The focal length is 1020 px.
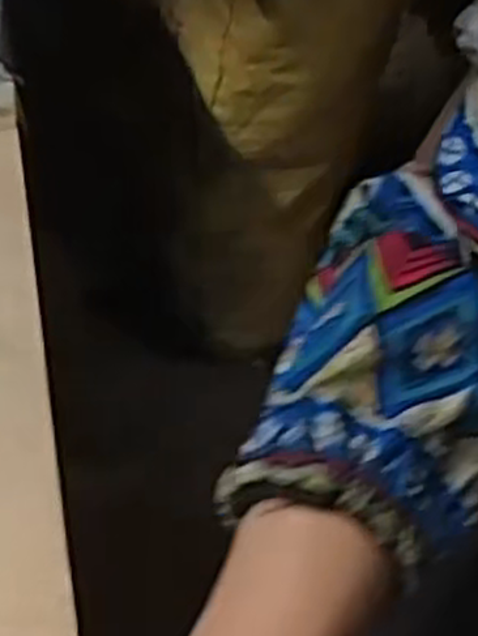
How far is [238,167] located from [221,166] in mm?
19

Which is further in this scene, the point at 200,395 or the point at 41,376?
the point at 200,395

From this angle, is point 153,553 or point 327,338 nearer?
point 327,338

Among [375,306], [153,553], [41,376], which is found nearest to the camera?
[375,306]

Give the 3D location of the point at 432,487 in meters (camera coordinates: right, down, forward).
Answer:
(0.057, 0.050, 0.304)

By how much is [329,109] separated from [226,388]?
1.492 feet

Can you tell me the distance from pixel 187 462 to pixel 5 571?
0.937 meters

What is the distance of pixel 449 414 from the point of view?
0.304 meters

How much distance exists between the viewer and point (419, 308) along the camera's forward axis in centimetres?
30.9

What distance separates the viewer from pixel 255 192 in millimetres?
992

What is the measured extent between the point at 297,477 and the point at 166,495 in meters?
0.984

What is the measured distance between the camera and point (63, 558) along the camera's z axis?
0.341 meters

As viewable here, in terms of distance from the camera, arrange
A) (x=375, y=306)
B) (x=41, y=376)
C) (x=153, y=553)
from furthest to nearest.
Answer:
(x=153, y=553), (x=41, y=376), (x=375, y=306)

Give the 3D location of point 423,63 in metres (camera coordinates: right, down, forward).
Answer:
(0.219, -0.302, 1.207)

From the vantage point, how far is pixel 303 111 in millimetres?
928

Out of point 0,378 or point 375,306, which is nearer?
point 375,306

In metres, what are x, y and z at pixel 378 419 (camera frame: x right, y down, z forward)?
(0.042, 0.030, 0.310)

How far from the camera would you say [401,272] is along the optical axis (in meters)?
0.313

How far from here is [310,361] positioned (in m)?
0.312

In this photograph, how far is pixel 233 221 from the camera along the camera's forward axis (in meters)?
1.012

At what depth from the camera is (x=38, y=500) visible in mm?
352

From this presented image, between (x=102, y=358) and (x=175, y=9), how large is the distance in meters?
0.500

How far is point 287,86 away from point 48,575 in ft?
2.030
